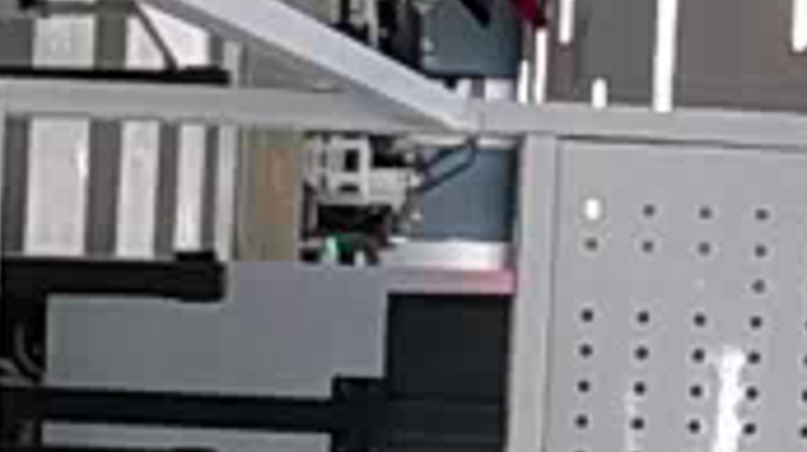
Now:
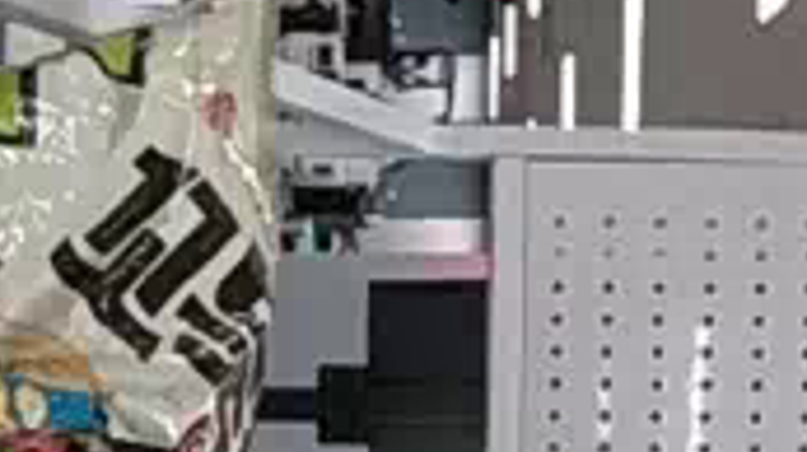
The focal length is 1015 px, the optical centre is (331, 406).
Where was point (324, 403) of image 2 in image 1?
[337, 415]
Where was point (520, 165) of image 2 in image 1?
[552, 145]
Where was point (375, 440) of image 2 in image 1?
out of view
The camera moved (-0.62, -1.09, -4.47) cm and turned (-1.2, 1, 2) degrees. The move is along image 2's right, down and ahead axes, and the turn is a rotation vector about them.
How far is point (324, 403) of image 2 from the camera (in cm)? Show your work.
Match in image 1: (337, 415)
Lens distortion: small
With the camera's turn undone = (337, 415) rotated by (1.2, -1, -2) degrees = (319, 394)
Shift in y = 394 - 403 = -9 px, too small to triangulate
Depth by eye: about 142.9 cm
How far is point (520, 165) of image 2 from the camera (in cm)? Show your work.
Match in image 1: (552, 145)
Lens distortion: small
With the camera's turn undone = (552, 145) rotated by (1.2, -1, -2) degrees = (525, 116)
Shift in y = 116 - 165 = -49 px
Pixels from centre = 116 - 406 = -290 px
Depth = (focal length * move down - pixels from centre * move ahead) / shift = (1015 * (-1.09) - (-290) * (-4.47)) / (-49) = (-1106.35 - 1296.3) / (-49) = -2402.65 / (-49) = 49.0 cm
